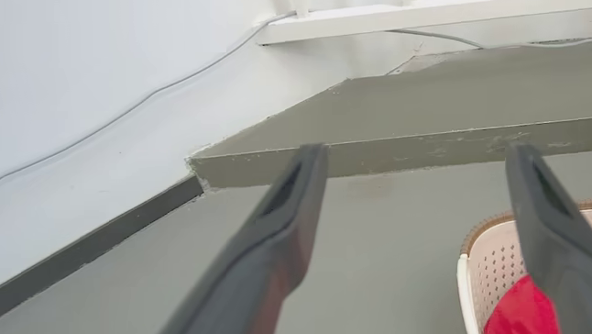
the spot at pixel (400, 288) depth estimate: 0.629 m
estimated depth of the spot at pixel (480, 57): 0.929 m
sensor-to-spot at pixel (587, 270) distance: 0.068 m
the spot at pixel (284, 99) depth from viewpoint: 0.931 m
